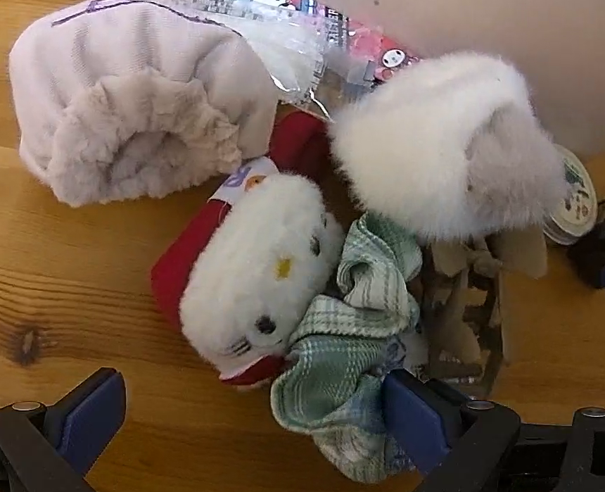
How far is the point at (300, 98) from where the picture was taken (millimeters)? 204 millimeters
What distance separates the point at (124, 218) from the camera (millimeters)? 191 millimeters
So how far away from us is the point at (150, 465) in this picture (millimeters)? 171 millimeters
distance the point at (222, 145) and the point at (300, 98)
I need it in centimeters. 5 centimeters
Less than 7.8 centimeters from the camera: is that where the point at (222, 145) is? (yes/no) No
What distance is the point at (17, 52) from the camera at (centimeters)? 14 centimeters
